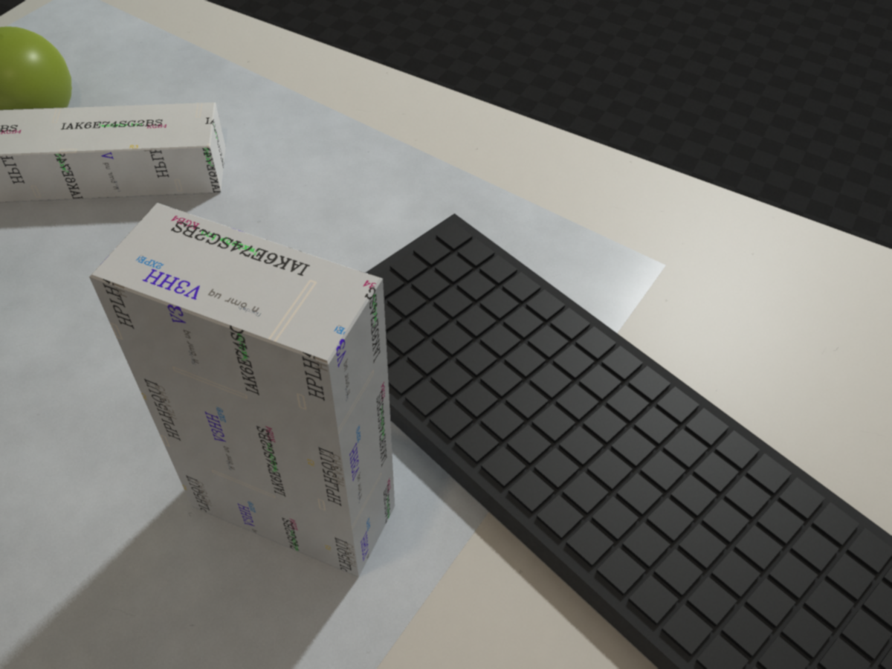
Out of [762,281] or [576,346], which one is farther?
[762,281]

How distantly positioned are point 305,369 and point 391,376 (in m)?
0.182

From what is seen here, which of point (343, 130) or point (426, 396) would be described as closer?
point (426, 396)

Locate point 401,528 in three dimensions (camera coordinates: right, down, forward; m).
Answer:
(-0.022, 0.097, 0.438)

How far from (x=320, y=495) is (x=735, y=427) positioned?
8.95 inches

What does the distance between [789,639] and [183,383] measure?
11.26 inches

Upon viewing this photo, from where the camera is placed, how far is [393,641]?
40.2 centimetres

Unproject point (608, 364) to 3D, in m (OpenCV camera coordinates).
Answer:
(0.089, 0.017, 0.482)

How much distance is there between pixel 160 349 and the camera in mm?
326

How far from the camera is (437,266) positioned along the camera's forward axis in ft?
1.721

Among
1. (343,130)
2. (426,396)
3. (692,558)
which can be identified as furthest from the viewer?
(343,130)

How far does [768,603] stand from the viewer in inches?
15.75

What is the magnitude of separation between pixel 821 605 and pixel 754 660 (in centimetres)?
4.2

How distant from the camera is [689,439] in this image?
45.3 cm

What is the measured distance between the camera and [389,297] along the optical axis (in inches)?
20.17

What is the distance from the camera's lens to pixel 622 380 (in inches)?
18.85

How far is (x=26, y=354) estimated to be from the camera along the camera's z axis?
0.499 m
